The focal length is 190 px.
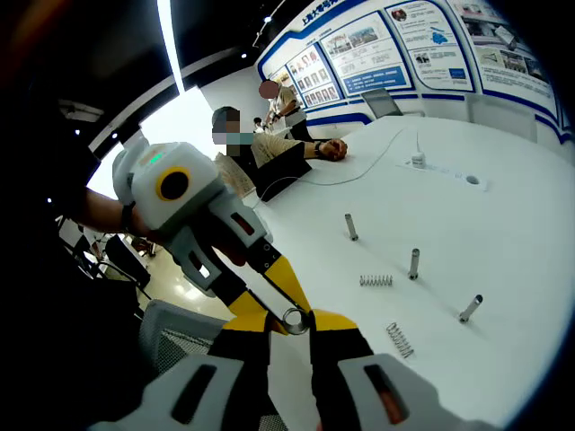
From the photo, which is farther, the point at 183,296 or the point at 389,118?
the point at 183,296

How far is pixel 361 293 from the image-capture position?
258 millimetres

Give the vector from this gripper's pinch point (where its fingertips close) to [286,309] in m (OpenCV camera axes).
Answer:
(-0.013, 0.083, 0.167)

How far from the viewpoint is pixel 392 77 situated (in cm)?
148.2

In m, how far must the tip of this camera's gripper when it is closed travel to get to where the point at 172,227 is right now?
0.119

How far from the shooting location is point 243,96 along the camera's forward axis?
373.9 cm

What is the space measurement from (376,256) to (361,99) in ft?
8.895

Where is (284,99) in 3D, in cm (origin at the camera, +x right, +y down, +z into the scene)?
(-8.8, -155.0, 200.8)

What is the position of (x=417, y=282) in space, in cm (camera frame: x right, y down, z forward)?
(18.5, 8.8, 22.3)

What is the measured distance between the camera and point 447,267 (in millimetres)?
210

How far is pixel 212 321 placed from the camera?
0.904ft

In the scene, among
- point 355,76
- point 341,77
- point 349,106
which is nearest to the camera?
point 355,76

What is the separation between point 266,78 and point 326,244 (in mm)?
4827

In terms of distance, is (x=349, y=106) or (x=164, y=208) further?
(x=349, y=106)

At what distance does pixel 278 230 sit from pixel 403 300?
1.124 ft

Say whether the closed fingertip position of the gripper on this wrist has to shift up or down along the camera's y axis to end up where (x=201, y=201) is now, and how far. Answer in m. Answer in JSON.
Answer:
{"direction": "up", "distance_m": 0.079}

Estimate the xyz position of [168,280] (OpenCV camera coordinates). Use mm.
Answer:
(-1648, 777, 2064)

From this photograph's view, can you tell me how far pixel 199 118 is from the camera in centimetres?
342.4

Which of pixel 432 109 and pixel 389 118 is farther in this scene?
pixel 432 109

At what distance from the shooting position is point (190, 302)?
157.0 centimetres

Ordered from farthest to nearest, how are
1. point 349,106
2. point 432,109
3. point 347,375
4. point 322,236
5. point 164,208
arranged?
point 349,106
point 432,109
point 322,236
point 164,208
point 347,375

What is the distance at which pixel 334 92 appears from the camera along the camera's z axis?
7.956ft

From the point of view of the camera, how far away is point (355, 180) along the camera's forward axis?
1.675 ft

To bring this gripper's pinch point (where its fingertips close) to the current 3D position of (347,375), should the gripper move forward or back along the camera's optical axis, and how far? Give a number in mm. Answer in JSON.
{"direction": "back", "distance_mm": 78}

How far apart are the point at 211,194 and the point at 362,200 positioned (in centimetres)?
36.6

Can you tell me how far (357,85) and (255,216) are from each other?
280.7 cm

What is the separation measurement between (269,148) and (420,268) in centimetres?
89.8
